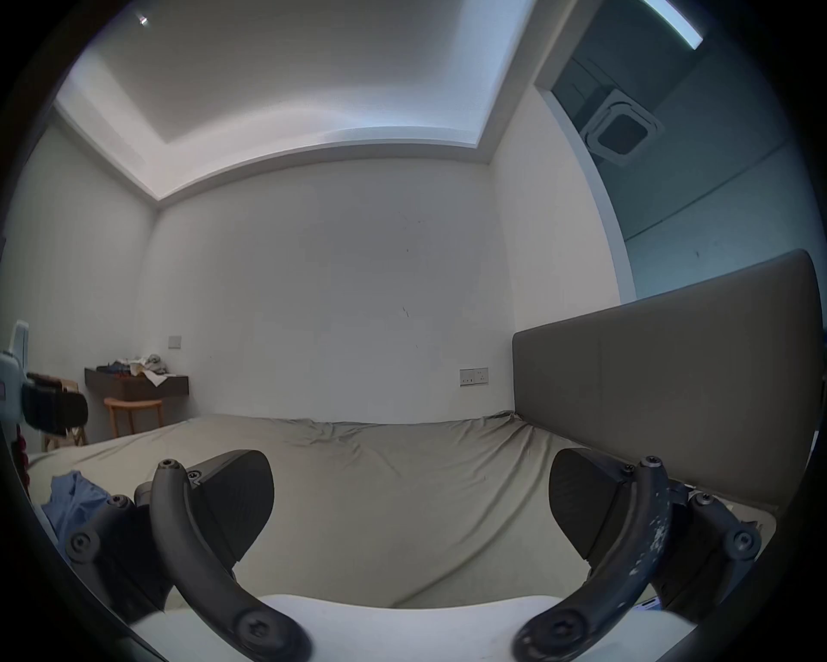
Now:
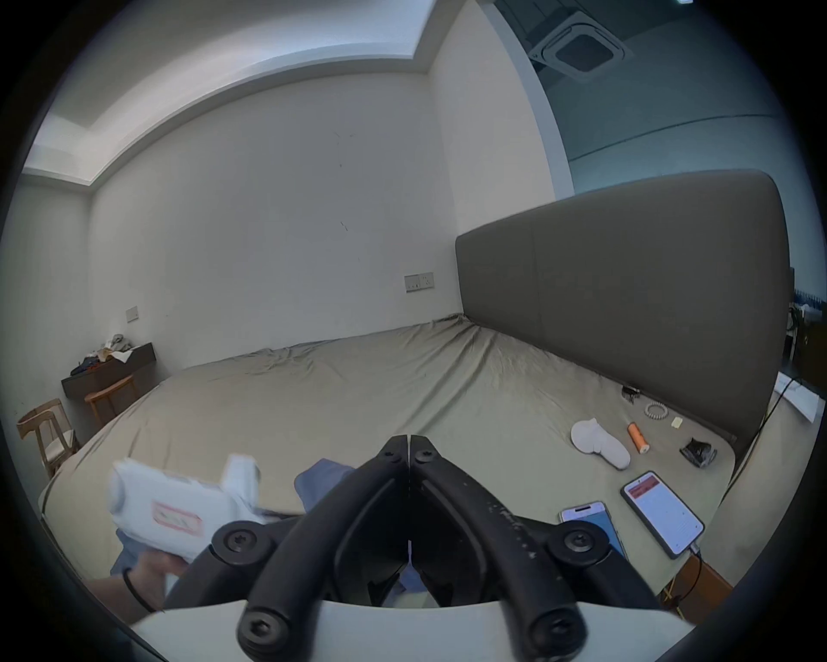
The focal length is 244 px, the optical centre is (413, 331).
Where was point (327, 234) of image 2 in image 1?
[388, 318]
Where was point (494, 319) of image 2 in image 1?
[550, 420]
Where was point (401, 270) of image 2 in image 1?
[457, 364]
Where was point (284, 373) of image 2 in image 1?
[329, 452]
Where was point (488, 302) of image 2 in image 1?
[545, 403]
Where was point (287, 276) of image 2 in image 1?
[342, 353]
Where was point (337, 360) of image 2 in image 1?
[386, 449]
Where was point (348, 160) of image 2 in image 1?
[415, 246]
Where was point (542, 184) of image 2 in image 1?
[608, 286]
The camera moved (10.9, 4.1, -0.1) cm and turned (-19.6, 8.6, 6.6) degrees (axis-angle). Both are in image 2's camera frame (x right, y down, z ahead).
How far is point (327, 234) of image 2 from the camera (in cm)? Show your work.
Match in image 1: (388, 318)
Lens distortion: too large to triangulate
Depth ≈ 130.3 cm
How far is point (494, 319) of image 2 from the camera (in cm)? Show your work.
Match in image 1: (550, 420)
Lens distortion: too large to triangulate
Depth ≈ 113.4 cm
